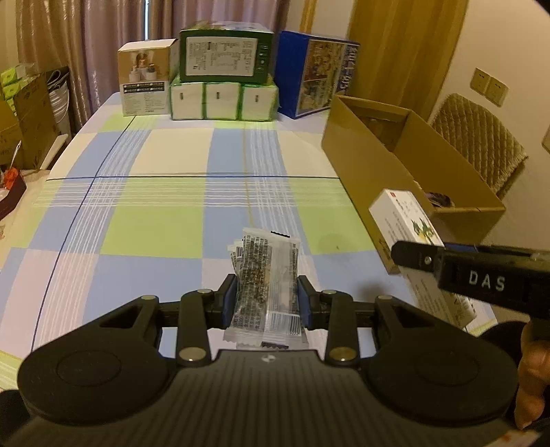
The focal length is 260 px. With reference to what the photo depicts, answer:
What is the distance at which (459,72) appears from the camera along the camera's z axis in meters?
0.701

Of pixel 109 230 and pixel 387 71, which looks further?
pixel 387 71

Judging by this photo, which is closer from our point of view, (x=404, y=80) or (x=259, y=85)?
(x=259, y=85)

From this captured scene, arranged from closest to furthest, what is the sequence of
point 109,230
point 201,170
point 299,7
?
point 109,230
point 201,170
point 299,7

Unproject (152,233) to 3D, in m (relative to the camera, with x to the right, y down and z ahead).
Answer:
(-0.165, 0.022, 0.341)

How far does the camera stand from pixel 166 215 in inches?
14.45

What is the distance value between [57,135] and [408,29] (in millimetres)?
1779

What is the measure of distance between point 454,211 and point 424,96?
90.0 centimetres

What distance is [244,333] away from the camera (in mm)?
127

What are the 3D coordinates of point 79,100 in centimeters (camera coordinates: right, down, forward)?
(-122.1, -76.6, 120.1)

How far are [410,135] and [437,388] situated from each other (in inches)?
24.48

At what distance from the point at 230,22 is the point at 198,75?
0.753ft

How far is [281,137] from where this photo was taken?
0.567m

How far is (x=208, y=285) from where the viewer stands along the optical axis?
0.299 meters

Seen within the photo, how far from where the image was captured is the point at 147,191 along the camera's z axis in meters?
0.398

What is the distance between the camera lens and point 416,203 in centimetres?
20.0

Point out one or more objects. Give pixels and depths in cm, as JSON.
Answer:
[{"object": "checked tablecloth", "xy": [154, 224], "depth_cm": 35.3}, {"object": "green box", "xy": [225, 57], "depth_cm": 47.9}, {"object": "small white box", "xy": [146, 81], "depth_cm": 50.7}, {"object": "blue milk carton", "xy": [316, 76], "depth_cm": 59.0}, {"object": "quilted chair", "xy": [481, 138], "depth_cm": 63.4}]

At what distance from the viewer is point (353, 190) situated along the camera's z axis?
17.20 inches
